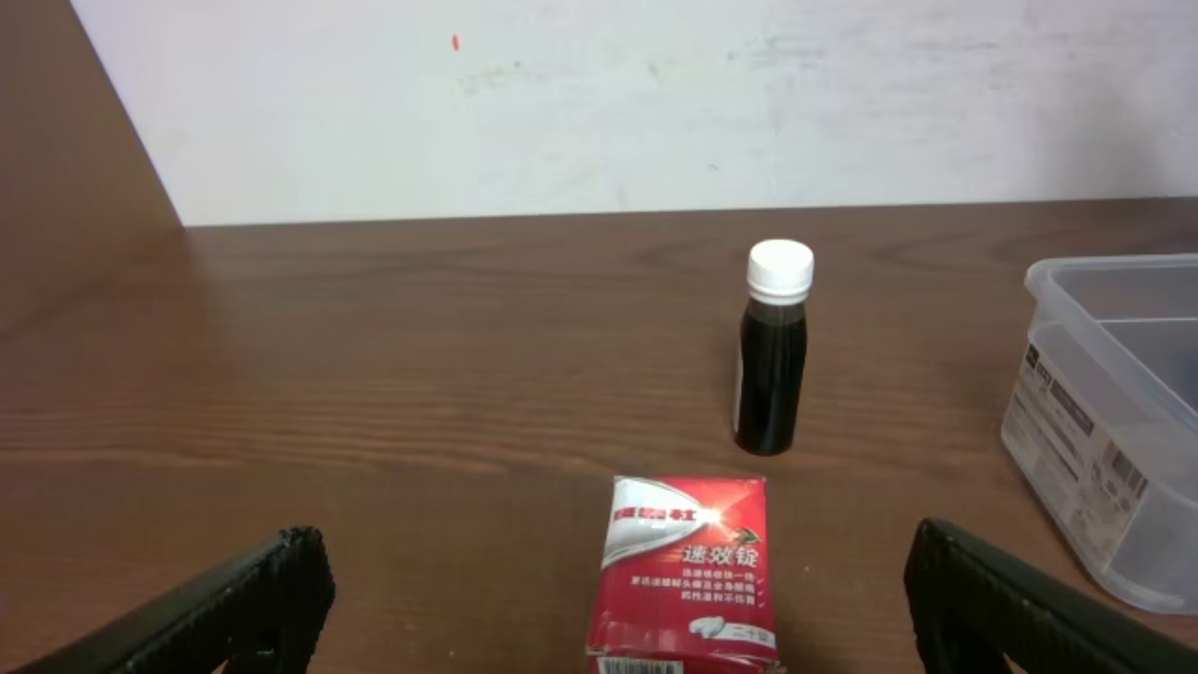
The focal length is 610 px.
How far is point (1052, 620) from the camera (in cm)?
6.4
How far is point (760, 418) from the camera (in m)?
0.32
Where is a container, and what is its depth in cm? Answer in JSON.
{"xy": [1099, 424], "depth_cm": 23.3}
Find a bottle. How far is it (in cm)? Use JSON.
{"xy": [772, 362], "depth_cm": 29.8}
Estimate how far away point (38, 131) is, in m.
0.51
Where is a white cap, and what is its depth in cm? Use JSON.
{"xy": [779, 259], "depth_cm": 27.4}
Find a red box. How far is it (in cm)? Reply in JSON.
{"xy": [684, 607], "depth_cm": 19.7}
